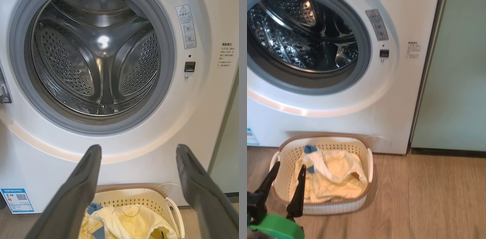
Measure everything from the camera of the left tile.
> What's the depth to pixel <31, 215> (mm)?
about 659 mm
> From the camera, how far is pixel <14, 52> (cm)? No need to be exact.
about 38 cm
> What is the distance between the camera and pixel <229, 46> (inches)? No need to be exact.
about 14 in
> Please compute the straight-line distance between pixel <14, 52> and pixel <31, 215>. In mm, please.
about 530 mm
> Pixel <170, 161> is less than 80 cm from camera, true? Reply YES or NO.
YES
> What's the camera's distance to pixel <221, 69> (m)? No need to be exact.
about 0.37 m
